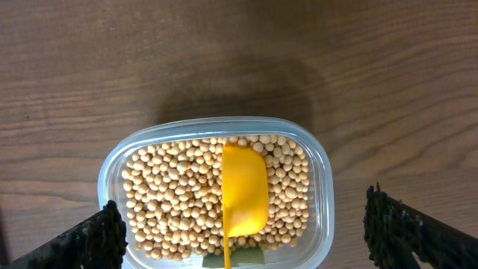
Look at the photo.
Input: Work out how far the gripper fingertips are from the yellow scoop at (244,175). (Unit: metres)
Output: 0.072
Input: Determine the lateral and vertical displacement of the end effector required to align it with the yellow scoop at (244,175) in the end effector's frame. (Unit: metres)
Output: right by 0.005, down by 0.024
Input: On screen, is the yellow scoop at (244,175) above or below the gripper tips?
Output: above
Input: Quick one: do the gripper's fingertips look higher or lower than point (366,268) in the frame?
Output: higher
